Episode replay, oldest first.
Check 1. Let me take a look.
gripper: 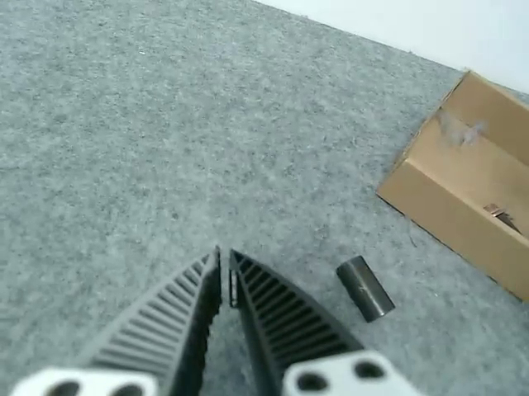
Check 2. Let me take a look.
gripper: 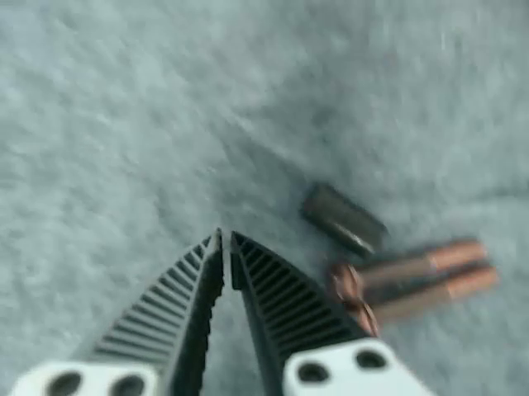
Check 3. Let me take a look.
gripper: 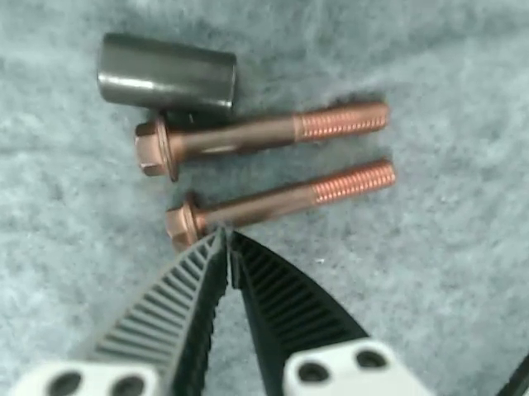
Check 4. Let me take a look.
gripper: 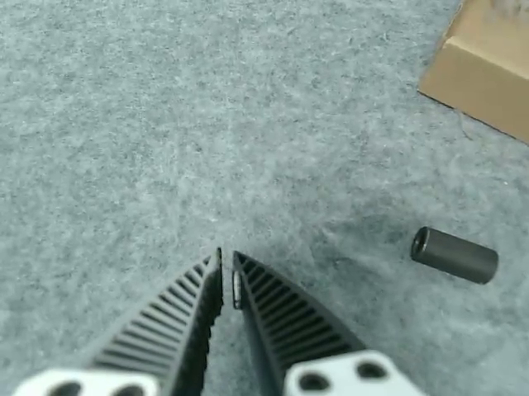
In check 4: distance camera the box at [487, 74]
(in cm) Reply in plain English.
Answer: The camera sees the box at [487, 74] at a depth of 19.0 centimeters.
